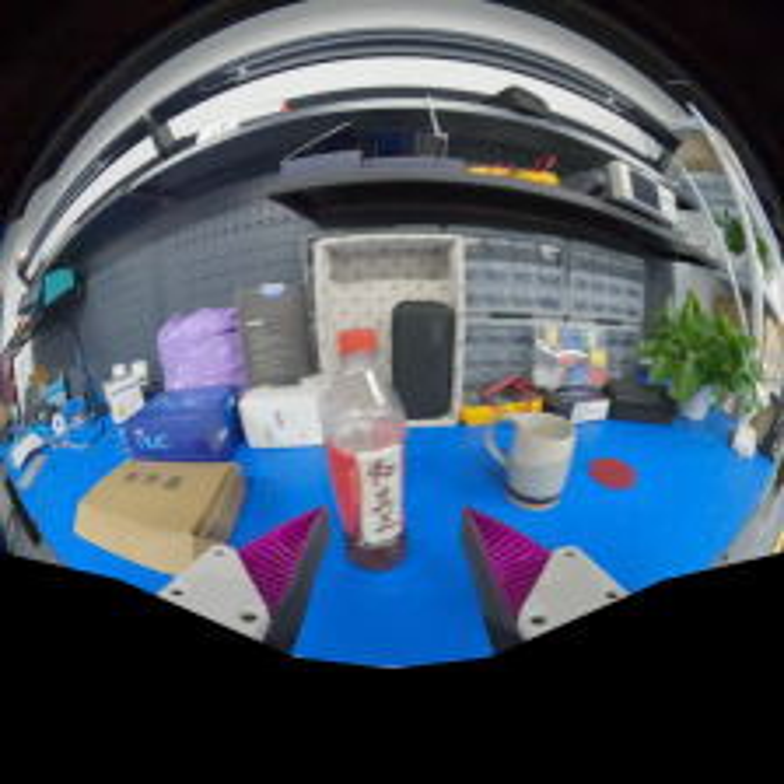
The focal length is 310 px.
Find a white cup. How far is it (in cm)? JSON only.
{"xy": [537, 456], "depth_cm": 31.3}
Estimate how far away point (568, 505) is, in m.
0.332
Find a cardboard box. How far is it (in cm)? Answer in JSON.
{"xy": [159, 512], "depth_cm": 23.5}
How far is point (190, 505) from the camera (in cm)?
25.9
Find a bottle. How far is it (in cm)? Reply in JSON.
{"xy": [365, 449], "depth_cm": 21.5}
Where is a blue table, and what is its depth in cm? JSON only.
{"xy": [421, 596], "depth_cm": 23.7}
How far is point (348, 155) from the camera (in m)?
0.408
